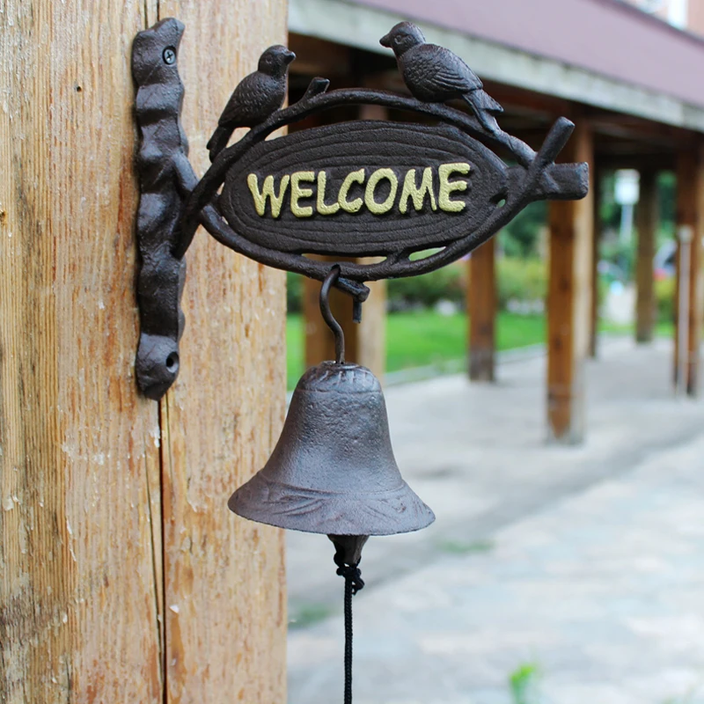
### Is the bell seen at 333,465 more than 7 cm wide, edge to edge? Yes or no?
Yes.

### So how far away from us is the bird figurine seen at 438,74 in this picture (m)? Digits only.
0.648

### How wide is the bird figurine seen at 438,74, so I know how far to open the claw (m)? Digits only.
0.028

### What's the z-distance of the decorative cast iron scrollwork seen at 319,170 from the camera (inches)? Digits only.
27.0

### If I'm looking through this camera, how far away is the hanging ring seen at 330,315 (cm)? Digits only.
66.2

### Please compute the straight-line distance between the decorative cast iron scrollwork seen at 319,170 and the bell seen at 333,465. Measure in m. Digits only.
0.152

